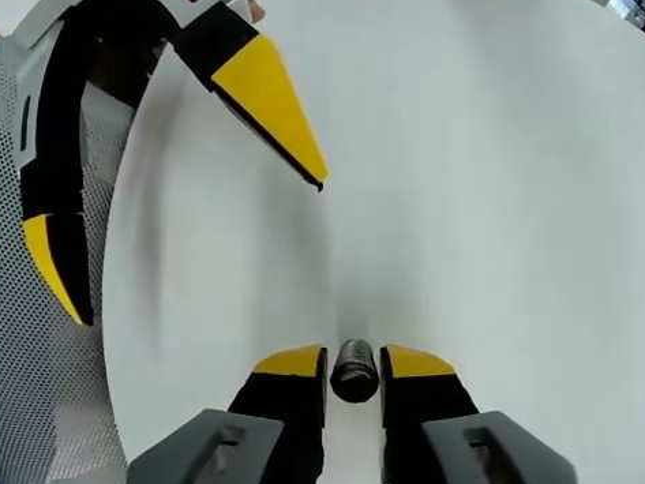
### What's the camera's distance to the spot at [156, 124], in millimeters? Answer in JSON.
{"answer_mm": 178}

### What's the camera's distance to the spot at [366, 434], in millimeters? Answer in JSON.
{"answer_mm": 122}

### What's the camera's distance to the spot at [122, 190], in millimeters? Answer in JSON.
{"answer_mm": 169}

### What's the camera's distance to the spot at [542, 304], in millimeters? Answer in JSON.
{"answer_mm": 125}

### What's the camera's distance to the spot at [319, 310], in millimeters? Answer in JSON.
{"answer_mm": 139}

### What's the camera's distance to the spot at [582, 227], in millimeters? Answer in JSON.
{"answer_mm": 130}

